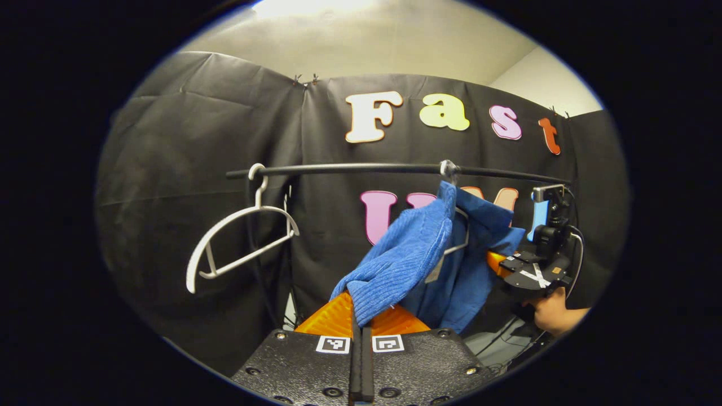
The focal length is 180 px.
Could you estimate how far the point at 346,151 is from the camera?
0.80m

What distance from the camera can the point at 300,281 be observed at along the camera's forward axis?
0.79 m

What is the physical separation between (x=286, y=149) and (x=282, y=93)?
40.8 centimetres

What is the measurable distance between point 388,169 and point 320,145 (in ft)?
2.14

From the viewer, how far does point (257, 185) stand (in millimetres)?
301

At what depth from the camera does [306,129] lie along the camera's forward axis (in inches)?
33.95

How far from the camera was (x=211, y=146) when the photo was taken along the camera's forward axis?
1.330 ft

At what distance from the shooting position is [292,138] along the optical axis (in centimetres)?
80.4

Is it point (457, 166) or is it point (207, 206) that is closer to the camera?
point (457, 166)

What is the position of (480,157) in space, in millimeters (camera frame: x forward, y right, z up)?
(635, 527, 243)

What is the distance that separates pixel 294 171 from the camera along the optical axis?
0.966ft

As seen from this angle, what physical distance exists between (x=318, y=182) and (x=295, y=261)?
1.456ft

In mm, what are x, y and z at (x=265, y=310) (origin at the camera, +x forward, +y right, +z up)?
(564, -403, -503)

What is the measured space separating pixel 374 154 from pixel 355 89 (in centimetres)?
49.5

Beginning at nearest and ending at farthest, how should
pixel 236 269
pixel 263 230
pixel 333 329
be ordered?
1. pixel 333 329
2. pixel 236 269
3. pixel 263 230

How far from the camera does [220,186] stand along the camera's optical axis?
0.44m

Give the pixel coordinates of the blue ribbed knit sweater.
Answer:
(406, 259)

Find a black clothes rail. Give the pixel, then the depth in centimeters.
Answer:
(350, 167), 29.2 centimeters

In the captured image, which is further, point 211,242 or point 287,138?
point 287,138

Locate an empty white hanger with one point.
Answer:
(240, 239)
